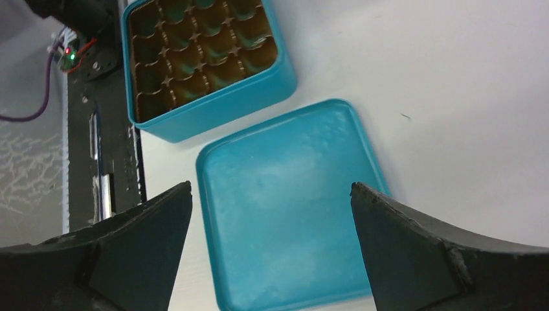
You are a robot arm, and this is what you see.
Which sits in front relative to the camera, the spot at x=244, y=157 or the spot at x=344, y=206? spot at x=344, y=206
Which sits in front relative to the camera, the spot at x=217, y=221 or the spot at x=52, y=140? spot at x=217, y=221
Which sits in front relative to the camera, the spot at x=417, y=130 or the spot at x=215, y=83? spot at x=417, y=130
The spot at x=51, y=144 — depth, in centimeters? Leave out the unit. 41.5
Measure the spot at x=244, y=157 to the spot at x=217, y=221, straight line. Measure in centimeters. Leave out the unit. 7.5
Judging from the image, how far is the spot at x=215, y=83 from the spot at x=417, y=130, in centimeters? Leave out the unit. 21.6
